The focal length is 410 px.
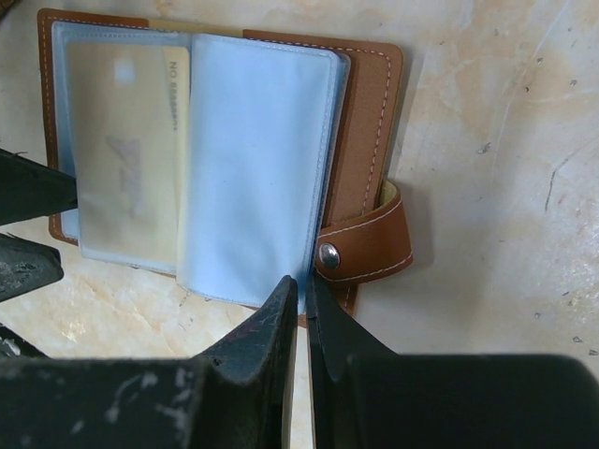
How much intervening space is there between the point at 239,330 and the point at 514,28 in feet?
0.36

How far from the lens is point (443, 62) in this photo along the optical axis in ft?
0.39

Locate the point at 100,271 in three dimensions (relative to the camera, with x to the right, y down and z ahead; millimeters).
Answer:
(-103, 24, 212)

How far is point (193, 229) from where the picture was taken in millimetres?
163

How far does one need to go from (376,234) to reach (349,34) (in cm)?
6.6

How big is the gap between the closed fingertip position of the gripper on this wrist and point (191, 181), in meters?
0.06

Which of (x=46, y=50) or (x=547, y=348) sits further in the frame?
(x=46, y=50)

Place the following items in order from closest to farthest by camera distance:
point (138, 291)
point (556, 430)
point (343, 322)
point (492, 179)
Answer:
point (556, 430)
point (343, 322)
point (492, 179)
point (138, 291)

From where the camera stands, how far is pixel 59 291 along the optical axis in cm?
23.3

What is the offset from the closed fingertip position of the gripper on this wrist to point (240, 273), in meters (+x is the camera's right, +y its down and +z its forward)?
(-0.024, -0.002, 0.010)

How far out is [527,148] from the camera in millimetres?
114

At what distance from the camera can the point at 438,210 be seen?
0.13 metres

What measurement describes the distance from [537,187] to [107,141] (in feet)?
0.53

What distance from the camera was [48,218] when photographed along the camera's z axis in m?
0.22

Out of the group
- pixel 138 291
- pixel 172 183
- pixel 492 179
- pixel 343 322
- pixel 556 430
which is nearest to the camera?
pixel 556 430

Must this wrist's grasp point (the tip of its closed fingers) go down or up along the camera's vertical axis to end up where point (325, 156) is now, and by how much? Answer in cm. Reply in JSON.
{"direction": "up", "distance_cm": 4.4}

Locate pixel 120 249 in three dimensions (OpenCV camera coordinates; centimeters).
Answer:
(-8.1, 1.1, 18.5)

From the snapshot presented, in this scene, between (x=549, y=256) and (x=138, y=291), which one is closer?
(x=549, y=256)

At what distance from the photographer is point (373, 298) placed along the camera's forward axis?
14.5 cm

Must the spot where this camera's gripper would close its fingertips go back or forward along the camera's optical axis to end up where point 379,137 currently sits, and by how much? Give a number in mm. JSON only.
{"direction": "back", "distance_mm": 19}

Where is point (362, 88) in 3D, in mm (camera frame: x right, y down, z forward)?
(20, -44, 129)

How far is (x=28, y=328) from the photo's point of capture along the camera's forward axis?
0.838ft

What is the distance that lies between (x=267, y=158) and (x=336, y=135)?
1.02 inches

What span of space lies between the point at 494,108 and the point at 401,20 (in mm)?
39

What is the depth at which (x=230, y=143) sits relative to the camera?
147 mm

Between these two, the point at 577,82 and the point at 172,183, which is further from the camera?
the point at 172,183

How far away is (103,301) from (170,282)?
0.05m
